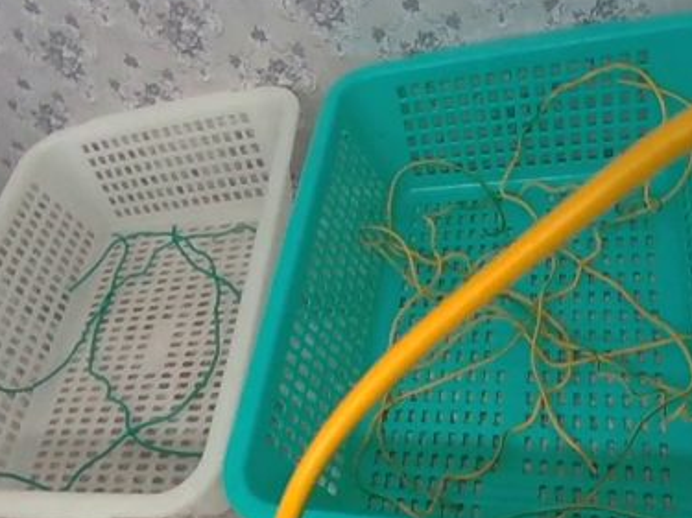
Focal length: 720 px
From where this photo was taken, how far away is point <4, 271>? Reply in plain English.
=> Close to 55.9 cm.
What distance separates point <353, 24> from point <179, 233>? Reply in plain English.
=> Straight line: 23.9 cm.
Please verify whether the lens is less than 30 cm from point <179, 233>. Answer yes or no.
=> no
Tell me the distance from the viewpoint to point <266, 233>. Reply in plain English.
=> Depth: 46.8 cm.
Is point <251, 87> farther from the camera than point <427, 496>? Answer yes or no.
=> yes
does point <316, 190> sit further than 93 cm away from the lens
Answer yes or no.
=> no
